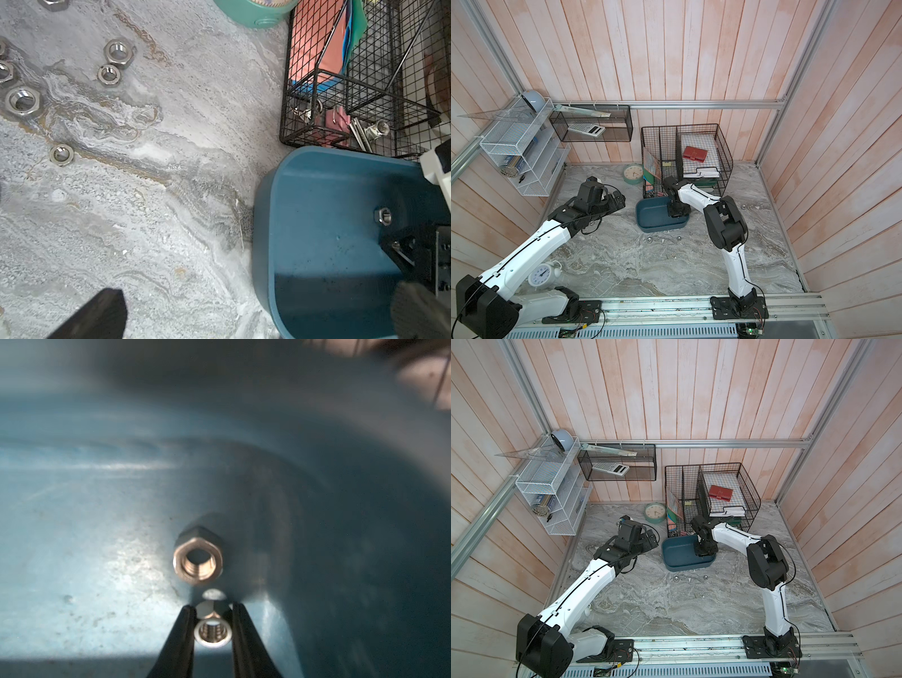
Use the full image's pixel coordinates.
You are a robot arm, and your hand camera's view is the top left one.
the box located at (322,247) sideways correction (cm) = right by 7.0
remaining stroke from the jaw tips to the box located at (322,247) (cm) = 17.1
